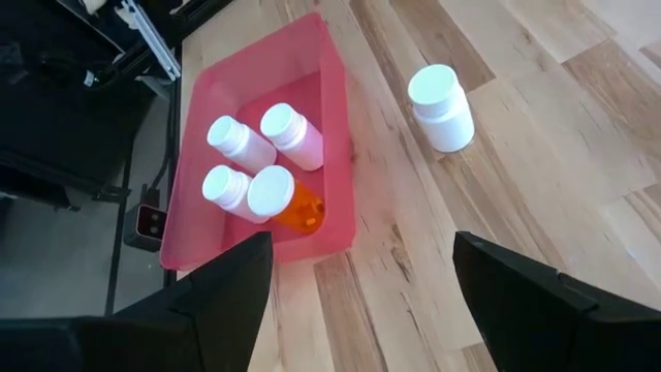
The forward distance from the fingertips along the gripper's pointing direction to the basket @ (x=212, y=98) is 13.8 inches.
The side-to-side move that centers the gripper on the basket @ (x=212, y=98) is 6.8 inches left.
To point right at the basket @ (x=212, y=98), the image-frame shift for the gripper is up.
